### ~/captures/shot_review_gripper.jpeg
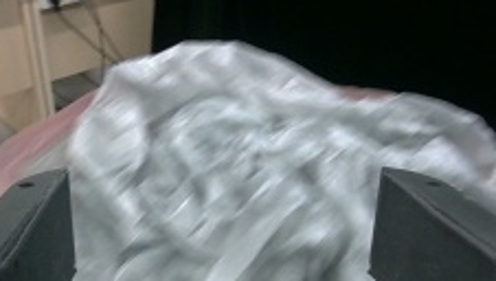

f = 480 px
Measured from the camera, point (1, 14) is 144cm away.
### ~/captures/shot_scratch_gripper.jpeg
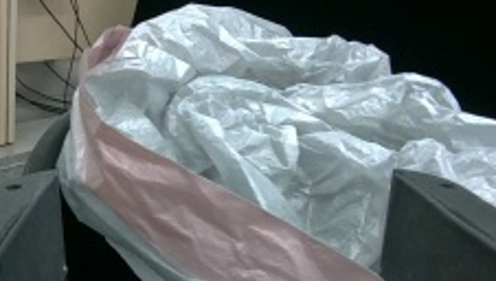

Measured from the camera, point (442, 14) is 111cm away.
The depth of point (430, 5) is 112cm.
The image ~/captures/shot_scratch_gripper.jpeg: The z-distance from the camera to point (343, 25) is 125cm.
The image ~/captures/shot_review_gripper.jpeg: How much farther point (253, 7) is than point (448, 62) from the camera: 33cm.
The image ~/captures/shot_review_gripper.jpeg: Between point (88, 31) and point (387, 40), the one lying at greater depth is point (88, 31).
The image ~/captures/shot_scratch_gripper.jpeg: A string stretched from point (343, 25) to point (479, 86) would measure 35cm.
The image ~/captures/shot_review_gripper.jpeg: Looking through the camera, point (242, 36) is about 154cm away.
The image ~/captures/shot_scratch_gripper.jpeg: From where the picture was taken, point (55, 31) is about 164cm away.
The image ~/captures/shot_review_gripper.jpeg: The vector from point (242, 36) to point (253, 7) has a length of 11cm.
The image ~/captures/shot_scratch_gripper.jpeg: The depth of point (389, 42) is 119cm.
